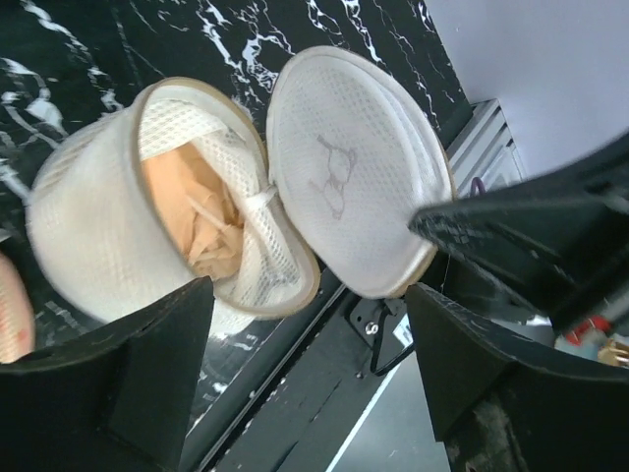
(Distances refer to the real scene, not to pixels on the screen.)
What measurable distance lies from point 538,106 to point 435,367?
567 millimetres

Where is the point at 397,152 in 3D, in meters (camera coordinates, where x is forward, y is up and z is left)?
(0.191, 0.043, -0.041)

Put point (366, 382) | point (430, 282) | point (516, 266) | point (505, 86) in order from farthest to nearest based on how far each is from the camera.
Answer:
point (505, 86) > point (366, 382) > point (430, 282) > point (516, 266)

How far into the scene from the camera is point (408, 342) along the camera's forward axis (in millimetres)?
483

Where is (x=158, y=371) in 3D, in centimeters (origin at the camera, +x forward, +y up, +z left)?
(9.7, -3.3, 4.0)

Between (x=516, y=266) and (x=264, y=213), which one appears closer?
(x=516, y=266)

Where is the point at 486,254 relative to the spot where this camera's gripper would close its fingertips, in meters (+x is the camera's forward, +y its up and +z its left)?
(0.038, 0.012, -0.085)

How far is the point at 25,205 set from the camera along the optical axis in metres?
0.255

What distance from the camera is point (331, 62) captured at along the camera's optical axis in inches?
8.13

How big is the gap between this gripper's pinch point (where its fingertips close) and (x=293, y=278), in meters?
0.141

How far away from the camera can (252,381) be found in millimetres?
368

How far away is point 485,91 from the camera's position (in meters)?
0.576

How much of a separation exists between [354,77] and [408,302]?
0.119 metres

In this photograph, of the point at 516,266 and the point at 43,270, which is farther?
the point at 43,270

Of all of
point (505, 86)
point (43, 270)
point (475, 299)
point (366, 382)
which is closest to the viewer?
point (43, 270)

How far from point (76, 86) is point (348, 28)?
27.3 centimetres

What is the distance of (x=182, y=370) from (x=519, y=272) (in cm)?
15.8

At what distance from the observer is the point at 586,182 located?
0.534 feet

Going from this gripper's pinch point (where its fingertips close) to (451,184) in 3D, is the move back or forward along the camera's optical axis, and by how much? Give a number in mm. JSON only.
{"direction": "forward", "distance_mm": 38}

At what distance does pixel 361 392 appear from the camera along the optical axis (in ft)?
1.434

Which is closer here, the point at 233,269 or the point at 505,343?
the point at 505,343

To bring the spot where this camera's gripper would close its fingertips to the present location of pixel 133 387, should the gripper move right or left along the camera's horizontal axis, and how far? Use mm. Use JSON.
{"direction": "left", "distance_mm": 38}

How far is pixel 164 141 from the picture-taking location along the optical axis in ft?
0.743

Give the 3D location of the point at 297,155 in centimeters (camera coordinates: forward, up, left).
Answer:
(26.1, 5.7, 1.3)

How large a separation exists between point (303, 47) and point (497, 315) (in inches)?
12.32

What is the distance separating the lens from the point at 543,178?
18.1cm

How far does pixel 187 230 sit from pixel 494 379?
0.254m
